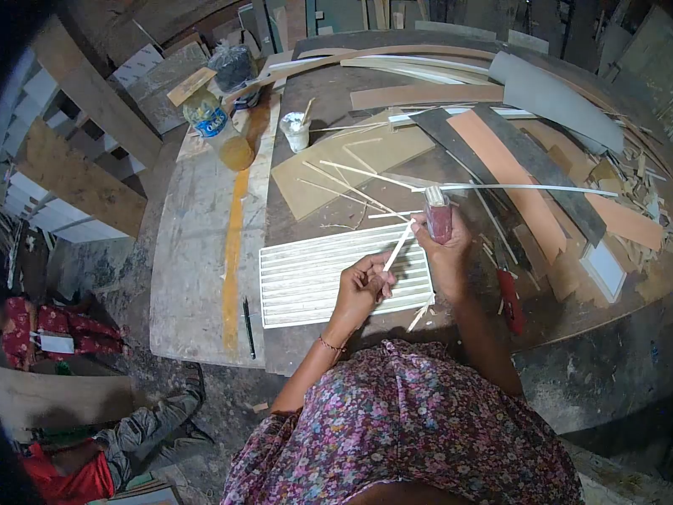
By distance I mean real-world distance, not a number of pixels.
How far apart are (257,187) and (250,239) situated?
0.151m

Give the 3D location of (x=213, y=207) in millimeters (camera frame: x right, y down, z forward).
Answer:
(-363, -134, 690)

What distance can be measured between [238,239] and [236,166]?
0.224 meters

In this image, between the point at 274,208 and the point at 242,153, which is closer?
the point at 274,208

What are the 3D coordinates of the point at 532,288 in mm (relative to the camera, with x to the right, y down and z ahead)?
(407, 74, 424)

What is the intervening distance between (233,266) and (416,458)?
57.1 centimetres

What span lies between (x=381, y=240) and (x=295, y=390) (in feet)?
1.062

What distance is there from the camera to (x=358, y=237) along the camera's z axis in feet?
1.684

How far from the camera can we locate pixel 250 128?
0.757 metres

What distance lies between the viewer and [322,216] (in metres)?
0.547

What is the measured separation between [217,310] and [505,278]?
67.0 cm

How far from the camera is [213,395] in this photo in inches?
53.39

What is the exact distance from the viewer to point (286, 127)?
54.2 centimetres

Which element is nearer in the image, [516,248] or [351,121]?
[516,248]

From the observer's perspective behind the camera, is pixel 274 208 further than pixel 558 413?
No

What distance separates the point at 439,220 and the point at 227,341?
1.761ft

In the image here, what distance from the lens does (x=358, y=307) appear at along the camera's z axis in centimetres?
33.2

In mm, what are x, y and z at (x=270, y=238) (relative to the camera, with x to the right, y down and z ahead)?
(-148, -31, 562)

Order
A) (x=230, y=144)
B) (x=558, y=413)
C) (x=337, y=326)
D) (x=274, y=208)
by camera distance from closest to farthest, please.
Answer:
(x=337, y=326)
(x=274, y=208)
(x=230, y=144)
(x=558, y=413)

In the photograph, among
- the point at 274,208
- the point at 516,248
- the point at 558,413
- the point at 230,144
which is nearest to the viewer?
the point at 516,248

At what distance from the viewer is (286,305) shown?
1.660 ft

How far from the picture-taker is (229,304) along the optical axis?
58.6 cm

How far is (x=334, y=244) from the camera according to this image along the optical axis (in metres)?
0.518
